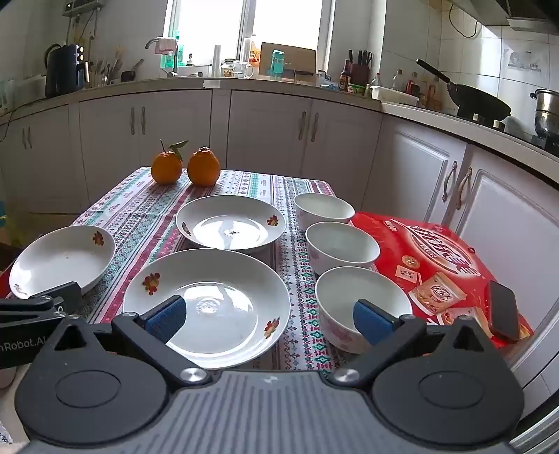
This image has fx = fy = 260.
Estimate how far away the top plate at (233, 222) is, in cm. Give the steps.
Actual size: about 18.2 cm
Opposite edges: (176, 216), (285, 228)
Apparent size = sqrt((285 - 176)^2 + (228 - 216)^2) = 110 px
Distance from the camera = focal length * actual size / apparent size = 260 * 18.2 / 110 = 43.0 cm
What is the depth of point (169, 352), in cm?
6.4
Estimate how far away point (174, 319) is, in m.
0.113
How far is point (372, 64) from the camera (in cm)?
125.3
